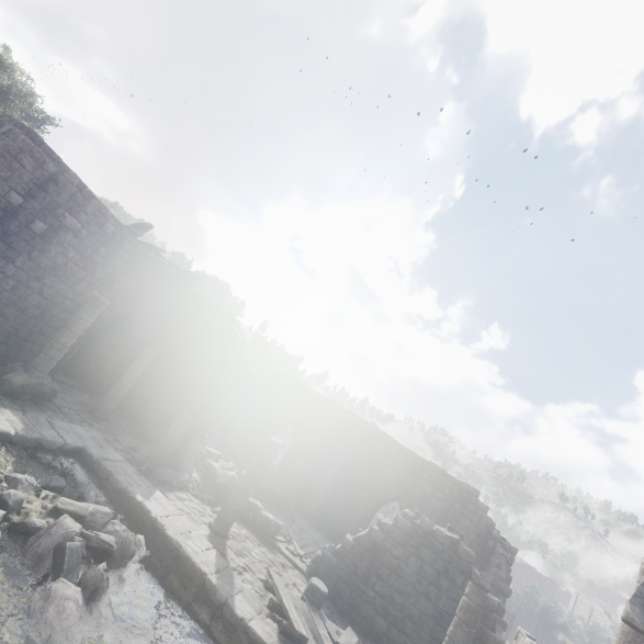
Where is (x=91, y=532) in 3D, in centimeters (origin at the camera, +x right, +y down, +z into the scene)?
(-453, 413, 683)

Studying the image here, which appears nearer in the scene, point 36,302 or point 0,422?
point 0,422

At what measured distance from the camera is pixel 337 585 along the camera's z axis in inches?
483

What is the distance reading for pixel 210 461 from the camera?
14.6m

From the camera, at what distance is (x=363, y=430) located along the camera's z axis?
23277mm

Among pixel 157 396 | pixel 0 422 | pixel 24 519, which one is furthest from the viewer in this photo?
pixel 157 396

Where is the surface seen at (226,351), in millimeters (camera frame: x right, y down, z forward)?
(-4750, 1465, 17218)

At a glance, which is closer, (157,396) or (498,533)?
(157,396)

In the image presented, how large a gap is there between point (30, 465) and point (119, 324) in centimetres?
1013

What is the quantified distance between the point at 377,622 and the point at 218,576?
659 cm

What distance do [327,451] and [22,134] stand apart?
71.0ft

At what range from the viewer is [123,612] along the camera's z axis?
6.26 metres

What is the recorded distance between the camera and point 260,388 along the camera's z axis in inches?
1041

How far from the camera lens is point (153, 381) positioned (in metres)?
17.3

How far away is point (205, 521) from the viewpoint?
11.3 metres

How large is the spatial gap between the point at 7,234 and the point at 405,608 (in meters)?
17.8

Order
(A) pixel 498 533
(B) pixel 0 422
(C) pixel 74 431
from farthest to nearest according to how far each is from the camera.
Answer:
1. (A) pixel 498 533
2. (C) pixel 74 431
3. (B) pixel 0 422

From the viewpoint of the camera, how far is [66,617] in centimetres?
524

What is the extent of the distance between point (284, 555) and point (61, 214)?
14.7 metres

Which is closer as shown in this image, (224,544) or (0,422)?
(0,422)

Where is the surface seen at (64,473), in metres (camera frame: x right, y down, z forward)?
(-6.75, 3.95, 9.03)

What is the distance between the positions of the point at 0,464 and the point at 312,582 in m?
8.22

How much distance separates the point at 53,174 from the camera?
11.4 metres
